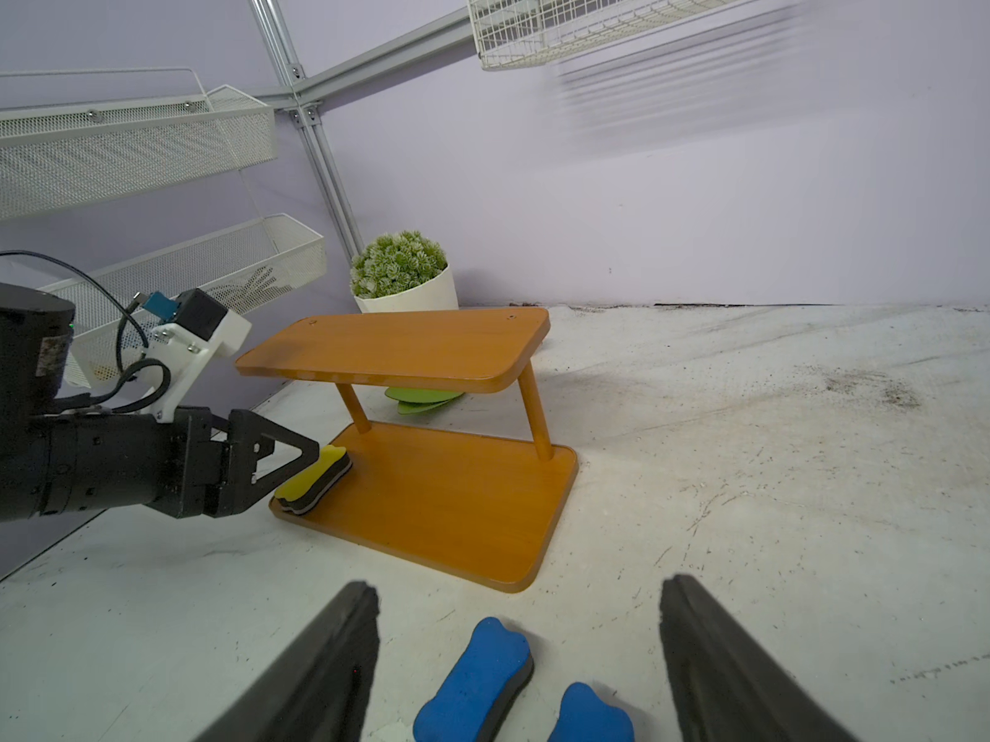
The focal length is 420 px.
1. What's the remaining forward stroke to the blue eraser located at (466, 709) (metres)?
0.060 m
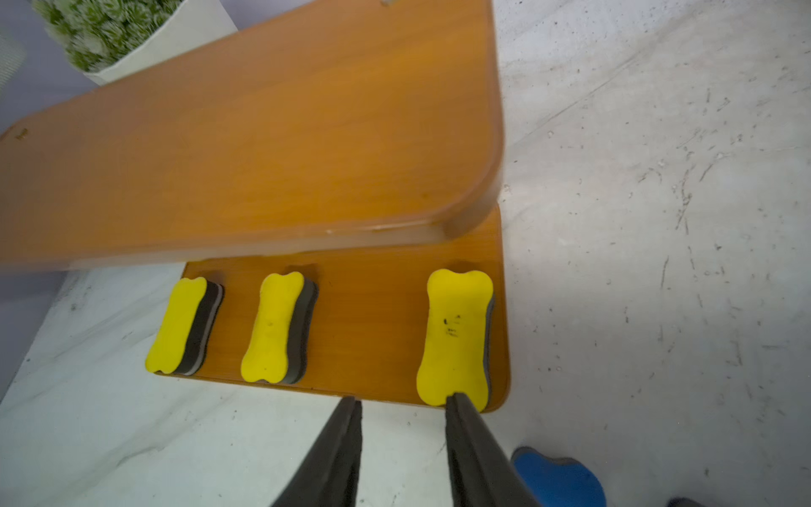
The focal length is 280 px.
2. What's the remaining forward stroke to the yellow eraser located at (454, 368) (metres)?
0.046 m
